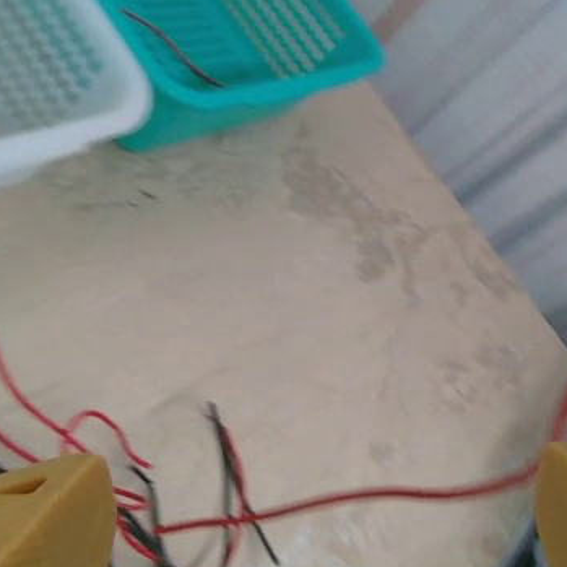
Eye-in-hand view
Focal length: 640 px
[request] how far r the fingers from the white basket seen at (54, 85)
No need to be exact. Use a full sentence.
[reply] Measured from the fingertips, the white basket is 36 cm away.
